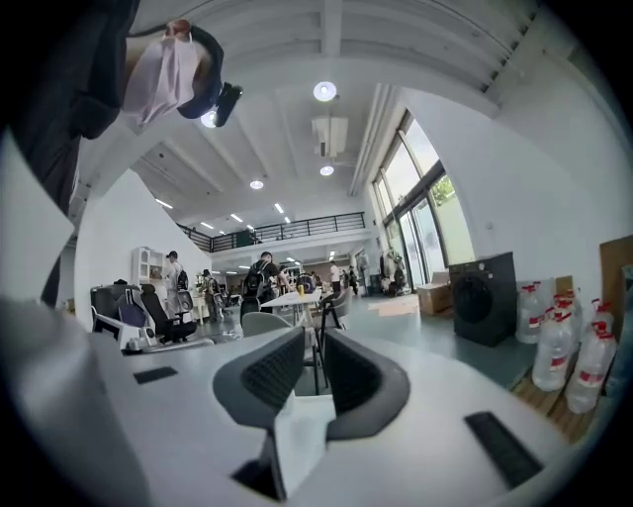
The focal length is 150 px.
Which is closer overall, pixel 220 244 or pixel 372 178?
pixel 372 178

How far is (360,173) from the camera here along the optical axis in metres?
5.315

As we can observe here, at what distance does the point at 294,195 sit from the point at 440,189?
556.9cm

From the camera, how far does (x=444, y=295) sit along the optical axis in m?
2.055

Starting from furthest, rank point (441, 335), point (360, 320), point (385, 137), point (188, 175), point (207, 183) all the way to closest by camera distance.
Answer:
point (207, 183), point (188, 175), point (385, 137), point (360, 320), point (441, 335)

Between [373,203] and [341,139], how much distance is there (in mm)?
2624

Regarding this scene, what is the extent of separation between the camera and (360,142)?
441.0 centimetres

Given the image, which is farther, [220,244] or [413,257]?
[220,244]

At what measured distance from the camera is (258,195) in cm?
634.4

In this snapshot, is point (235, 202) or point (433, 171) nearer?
point (433, 171)

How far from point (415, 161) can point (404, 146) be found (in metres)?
0.737

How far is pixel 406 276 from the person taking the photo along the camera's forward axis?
4258mm

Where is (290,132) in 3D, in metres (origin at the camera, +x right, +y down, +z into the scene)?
(-0.925, -3.936, 4.026)

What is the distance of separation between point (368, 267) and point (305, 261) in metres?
2.828

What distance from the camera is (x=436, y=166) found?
2295mm

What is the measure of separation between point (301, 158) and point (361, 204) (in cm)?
329.1

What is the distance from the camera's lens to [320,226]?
6.435 metres

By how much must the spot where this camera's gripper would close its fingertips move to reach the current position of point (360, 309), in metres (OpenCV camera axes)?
(1.082, 1.388, 3.545)

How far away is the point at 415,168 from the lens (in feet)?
9.789

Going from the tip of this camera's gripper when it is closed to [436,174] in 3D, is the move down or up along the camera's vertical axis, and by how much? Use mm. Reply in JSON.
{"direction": "up", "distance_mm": 1661}

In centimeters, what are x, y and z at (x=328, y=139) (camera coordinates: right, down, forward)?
(32.2, -368.1, 411.9)

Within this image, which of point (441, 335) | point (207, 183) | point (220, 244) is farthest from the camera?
point (220, 244)

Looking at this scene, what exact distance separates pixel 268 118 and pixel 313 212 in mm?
4019

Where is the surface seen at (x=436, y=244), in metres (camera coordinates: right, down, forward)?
(2.709, -0.219, 2.918)

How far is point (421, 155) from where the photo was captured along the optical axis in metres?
2.738

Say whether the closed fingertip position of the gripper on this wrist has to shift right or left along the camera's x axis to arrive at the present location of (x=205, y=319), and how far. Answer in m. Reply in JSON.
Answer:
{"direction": "left", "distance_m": 3.422}

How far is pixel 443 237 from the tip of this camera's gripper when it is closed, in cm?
373.9
